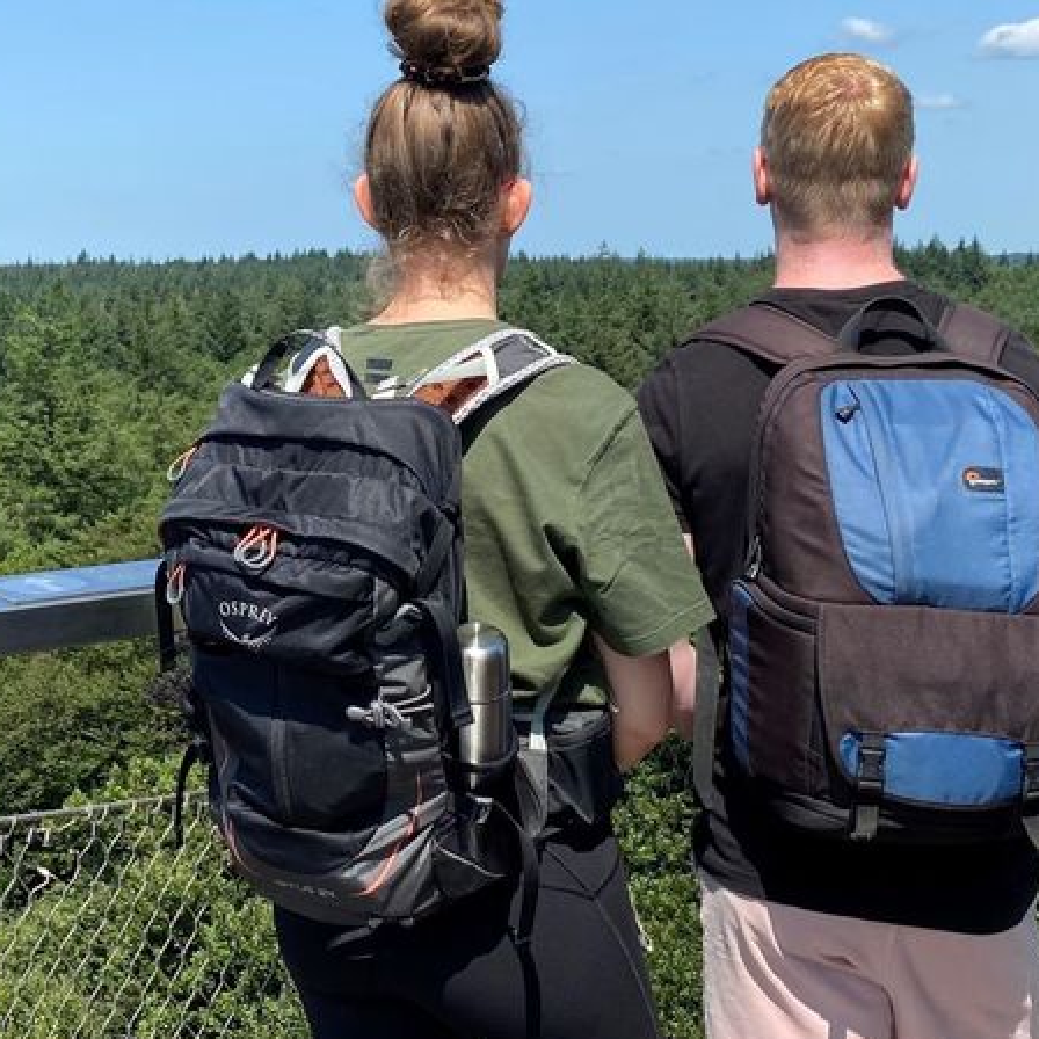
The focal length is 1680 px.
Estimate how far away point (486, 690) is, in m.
1.737
